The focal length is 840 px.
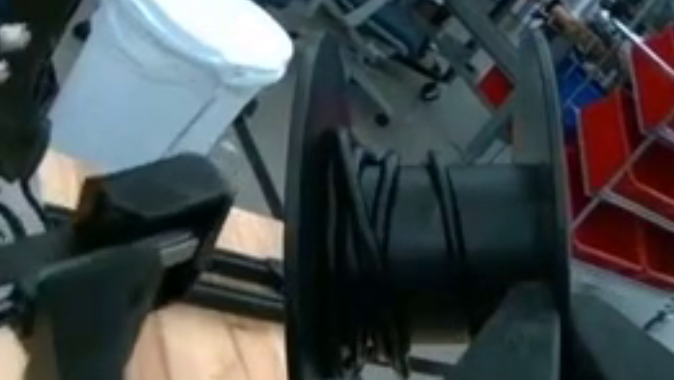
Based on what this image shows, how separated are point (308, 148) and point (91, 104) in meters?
1.912

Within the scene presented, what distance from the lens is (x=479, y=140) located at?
3.773 meters

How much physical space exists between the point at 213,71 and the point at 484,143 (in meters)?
2.108

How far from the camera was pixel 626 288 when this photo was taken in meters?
3.691

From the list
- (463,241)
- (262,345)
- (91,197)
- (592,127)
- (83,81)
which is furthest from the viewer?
(592,127)

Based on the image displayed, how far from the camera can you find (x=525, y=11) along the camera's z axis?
379.5 cm

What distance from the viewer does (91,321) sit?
205 mm

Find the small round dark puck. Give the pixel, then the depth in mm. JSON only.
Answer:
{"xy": [401, 270], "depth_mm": 120}

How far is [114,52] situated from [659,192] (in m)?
2.302

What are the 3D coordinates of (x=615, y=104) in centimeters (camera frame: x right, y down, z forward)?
(113.8, -34.9, 327.3)

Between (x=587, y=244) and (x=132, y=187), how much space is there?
330.5cm

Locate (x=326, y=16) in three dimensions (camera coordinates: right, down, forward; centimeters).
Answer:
(-3.1, -77.5, 379.3)

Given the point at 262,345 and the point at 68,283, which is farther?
the point at 262,345

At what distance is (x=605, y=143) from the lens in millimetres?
3235

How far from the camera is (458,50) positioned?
409.7 cm

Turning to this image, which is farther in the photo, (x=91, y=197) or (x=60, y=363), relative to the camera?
(x=91, y=197)

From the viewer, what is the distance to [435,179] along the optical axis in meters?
0.124

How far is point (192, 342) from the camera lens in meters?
0.776
